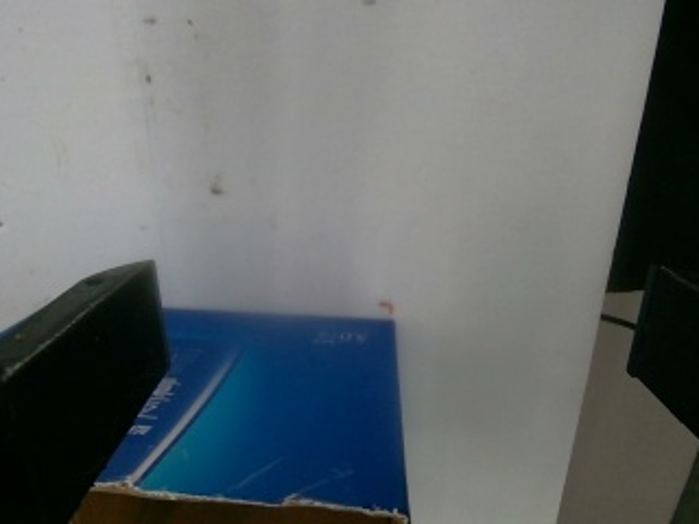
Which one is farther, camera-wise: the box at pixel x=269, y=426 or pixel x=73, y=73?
pixel x=73, y=73
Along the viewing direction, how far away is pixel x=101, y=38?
27.6 cm
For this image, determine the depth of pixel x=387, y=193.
29.8 cm
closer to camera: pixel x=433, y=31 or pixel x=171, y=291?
pixel x=433, y=31
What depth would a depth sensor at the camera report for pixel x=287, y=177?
29.8 cm
